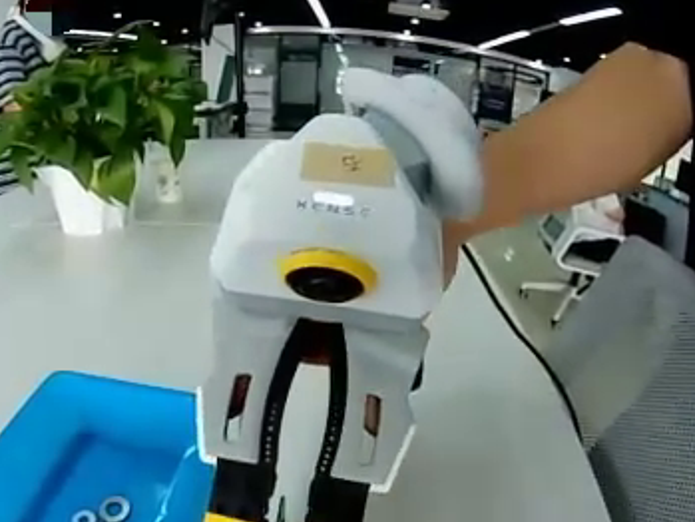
Assess if the spot at (96,28) is at a larger distance from the camera than the spot at (269,74).
(a) No (b) Yes
Answer: a
Assess if the spot at (134,311) is at a larger distance from the camera than the spot at (6,433).
(a) Yes (b) No
Answer: a
Assess if the spot at (393,311) is at a larger distance from the camera than the spot at (407,258).
(a) No (b) Yes
Answer: b
What's the range from the camera to the spot at (231,313)?
(a) 0.16 m (b) 0.08 m
Answer: a
I'd like to know the distance between the spot at (393,311) and the spot at (231,313).
(a) 0.04 m (b) 0.11 m (c) 0.06 m
Answer: c
Can you estimate how far the spot at (134,311) is from the spot at (6,433)?
(a) 0.11 m (b) 0.24 m
Answer: b
I'd like to know the distance between the spot at (269,74) and the spot at (96,28).
(a) 1.84 m (b) 0.94 m (c) 1.31 m (d) 2.58 m
Answer: d
